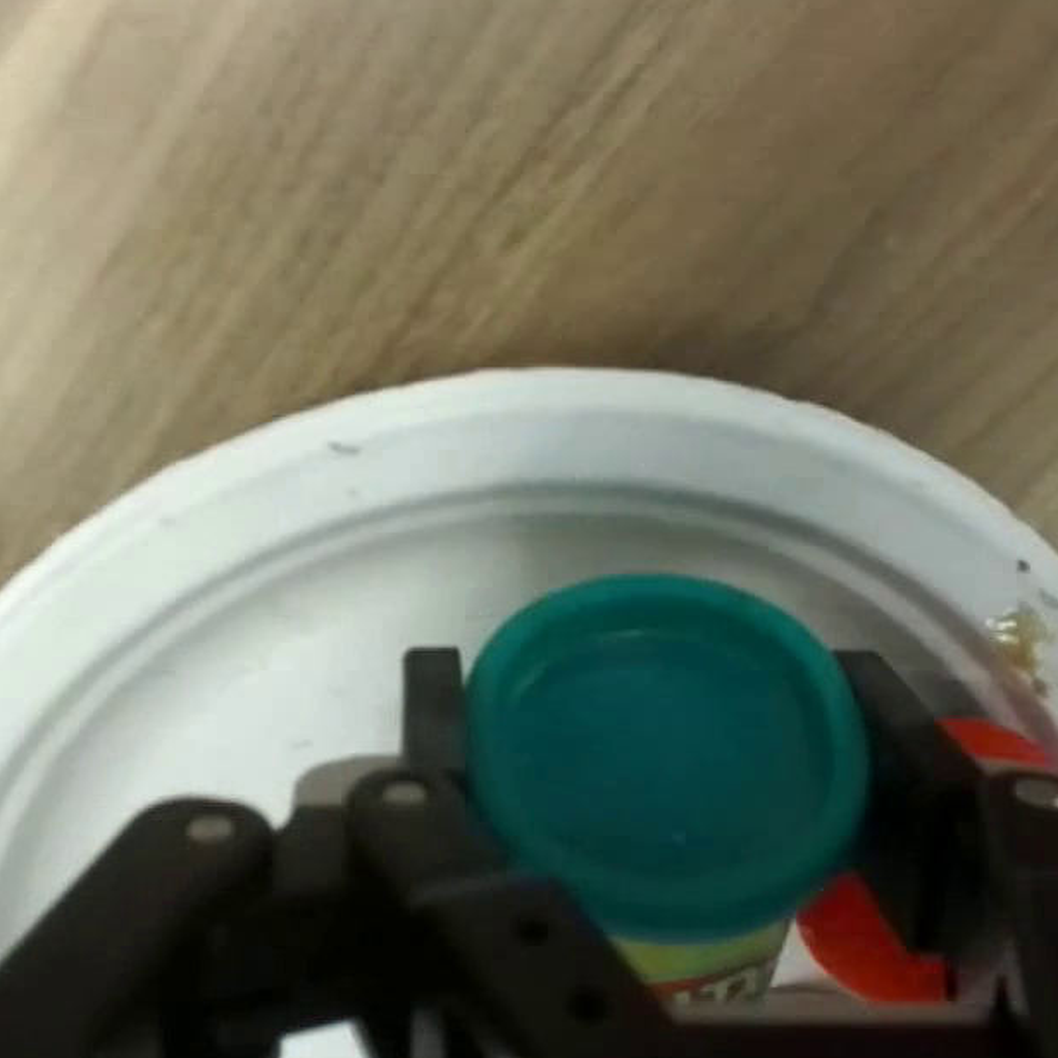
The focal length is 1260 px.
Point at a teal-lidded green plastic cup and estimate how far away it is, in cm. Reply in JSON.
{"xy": [665, 721], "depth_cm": 15.6}
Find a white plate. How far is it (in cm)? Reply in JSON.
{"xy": [169, 669], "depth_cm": 18.5}
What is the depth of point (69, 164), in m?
0.179
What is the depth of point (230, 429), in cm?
19.1
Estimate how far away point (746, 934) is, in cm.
14.6
